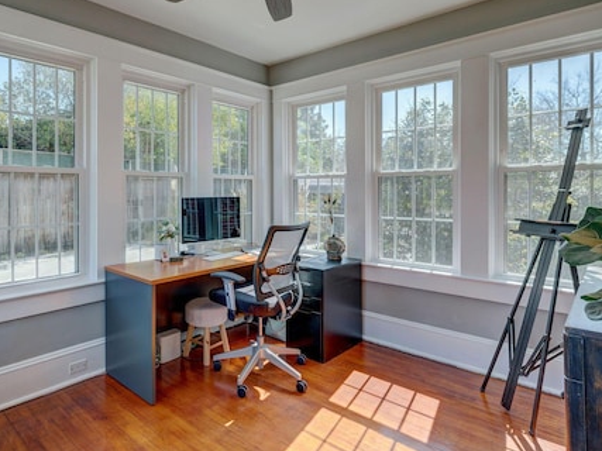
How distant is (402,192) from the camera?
3435 mm

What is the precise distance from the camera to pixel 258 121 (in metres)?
4.03

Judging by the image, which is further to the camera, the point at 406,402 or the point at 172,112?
the point at 172,112

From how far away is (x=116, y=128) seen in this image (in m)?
2.64

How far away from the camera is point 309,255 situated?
3820 millimetres

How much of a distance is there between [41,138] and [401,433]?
9.54ft

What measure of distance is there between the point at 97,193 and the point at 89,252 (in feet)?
1.46

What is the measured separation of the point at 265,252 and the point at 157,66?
5.90ft

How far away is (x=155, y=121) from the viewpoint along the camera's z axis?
307 cm

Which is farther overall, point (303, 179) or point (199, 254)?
point (303, 179)

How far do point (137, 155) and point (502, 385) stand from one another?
3.16 metres

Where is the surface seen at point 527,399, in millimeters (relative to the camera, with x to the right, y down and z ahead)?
(1401, 1093, 2747)

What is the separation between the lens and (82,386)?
2475 mm

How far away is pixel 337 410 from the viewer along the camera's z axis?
2.46 m

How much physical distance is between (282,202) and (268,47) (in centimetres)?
156

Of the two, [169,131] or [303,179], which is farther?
[303,179]

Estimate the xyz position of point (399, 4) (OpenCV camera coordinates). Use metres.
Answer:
(0.71, -1.65, 2.87)

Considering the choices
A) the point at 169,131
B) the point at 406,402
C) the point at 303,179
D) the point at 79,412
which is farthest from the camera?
the point at 303,179

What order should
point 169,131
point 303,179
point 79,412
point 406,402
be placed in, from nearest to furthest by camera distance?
point 79,412, point 406,402, point 169,131, point 303,179

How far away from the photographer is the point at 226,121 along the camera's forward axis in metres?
3.76

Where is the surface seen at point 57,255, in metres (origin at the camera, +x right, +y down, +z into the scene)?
(-1.75, 0.22, 2.48)

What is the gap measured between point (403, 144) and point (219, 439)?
2.63m

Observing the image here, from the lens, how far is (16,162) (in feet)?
7.29
